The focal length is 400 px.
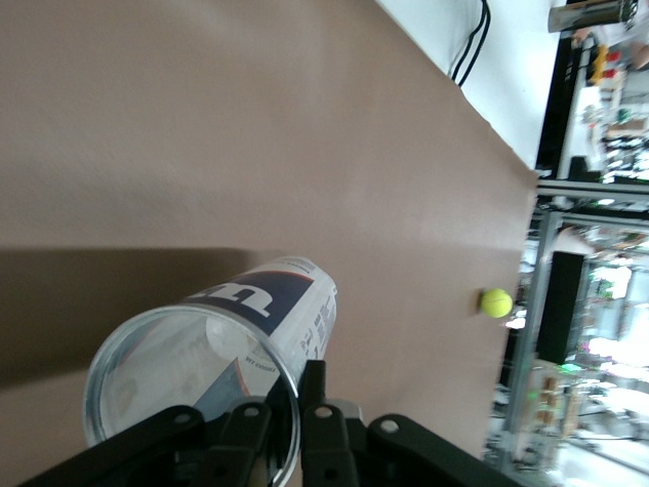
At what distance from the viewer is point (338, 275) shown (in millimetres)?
455

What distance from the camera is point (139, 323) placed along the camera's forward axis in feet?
0.495

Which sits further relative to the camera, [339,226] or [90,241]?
[339,226]

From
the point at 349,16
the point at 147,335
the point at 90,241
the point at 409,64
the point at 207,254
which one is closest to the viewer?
the point at 147,335

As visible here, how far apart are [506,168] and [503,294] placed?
0.297m

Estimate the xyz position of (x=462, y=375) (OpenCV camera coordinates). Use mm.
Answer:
(325, 311, 924)

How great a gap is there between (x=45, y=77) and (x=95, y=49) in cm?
3.3

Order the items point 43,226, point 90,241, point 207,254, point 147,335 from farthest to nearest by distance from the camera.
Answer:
point 207,254
point 90,241
point 43,226
point 147,335

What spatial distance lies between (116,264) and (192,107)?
0.120m

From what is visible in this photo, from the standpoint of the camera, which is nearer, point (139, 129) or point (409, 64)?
point (139, 129)

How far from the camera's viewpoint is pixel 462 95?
658 mm

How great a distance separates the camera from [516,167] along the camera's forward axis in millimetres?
1000

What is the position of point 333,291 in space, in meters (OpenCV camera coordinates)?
(0.006, 0.031, 0.259)

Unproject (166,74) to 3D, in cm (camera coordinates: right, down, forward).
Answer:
(-10.5, -11.2, 26.4)

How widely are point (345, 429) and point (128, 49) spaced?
25.0 cm

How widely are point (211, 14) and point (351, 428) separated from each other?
0.941 feet

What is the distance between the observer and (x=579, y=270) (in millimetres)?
1605

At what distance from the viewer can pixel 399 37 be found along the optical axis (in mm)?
477

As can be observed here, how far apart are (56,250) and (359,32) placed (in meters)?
0.350

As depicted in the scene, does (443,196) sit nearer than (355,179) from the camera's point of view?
No

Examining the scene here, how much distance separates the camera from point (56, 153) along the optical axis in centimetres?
22.2

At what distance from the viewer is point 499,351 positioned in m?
1.192

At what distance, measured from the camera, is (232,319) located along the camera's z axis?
139 mm
